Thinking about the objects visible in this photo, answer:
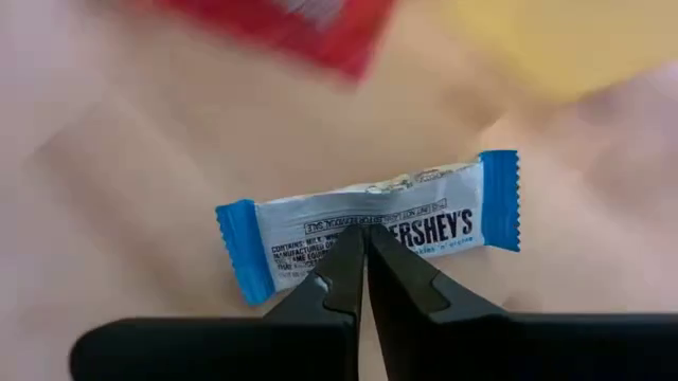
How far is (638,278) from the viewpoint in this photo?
114mm

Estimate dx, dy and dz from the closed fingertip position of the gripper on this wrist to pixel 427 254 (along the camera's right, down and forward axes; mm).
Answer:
(18, 2, 1)

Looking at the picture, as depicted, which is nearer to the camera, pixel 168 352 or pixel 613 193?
pixel 168 352

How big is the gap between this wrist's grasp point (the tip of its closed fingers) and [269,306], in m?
0.037

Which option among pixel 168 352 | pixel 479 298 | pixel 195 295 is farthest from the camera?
pixel 195 295

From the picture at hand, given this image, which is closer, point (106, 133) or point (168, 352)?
point (168, 352)

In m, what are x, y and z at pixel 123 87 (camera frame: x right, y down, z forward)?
(-0.076, -0.036, 0.122)

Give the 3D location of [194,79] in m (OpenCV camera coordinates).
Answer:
(-0.051, -0.039, 0.123)

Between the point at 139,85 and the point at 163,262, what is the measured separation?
6.4cm

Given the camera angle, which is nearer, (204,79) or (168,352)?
(168,352)

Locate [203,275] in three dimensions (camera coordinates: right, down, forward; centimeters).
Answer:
(-4.3, 2.8, 11.1)

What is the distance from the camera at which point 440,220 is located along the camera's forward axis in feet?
0.354

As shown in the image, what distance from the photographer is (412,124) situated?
0.122 m

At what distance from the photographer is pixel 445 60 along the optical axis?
127 mm

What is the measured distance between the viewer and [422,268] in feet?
0.259

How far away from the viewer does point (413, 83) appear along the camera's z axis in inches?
4.91

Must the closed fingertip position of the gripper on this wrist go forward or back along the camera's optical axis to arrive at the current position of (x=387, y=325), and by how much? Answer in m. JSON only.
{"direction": "back", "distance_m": 0.024}

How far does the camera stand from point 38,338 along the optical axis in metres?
0.106

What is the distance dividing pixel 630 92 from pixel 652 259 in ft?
0.198

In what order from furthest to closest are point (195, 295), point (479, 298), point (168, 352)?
point (195, 295) → point (479, 298) → point (168, 352)

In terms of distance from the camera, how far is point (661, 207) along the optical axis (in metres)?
0.118

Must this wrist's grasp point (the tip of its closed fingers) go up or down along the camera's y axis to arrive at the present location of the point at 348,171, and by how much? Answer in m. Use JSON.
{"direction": "up", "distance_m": 0.024}

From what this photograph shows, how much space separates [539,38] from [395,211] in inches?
3.46

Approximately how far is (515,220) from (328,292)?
2.73 inches

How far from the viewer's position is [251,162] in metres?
0.118

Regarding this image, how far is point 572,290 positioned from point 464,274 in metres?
0.036

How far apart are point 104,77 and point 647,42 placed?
20.1 cm
